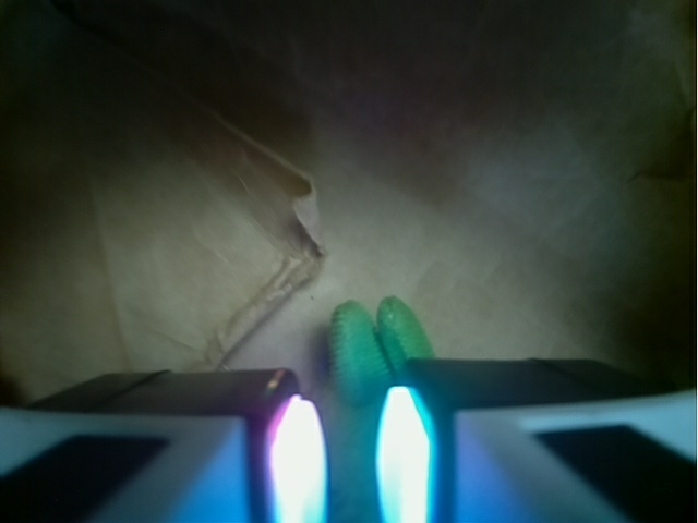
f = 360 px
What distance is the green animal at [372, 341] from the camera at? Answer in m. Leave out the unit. 0.092
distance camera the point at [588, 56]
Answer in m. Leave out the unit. 0.067
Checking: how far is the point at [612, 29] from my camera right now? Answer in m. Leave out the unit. 0.060
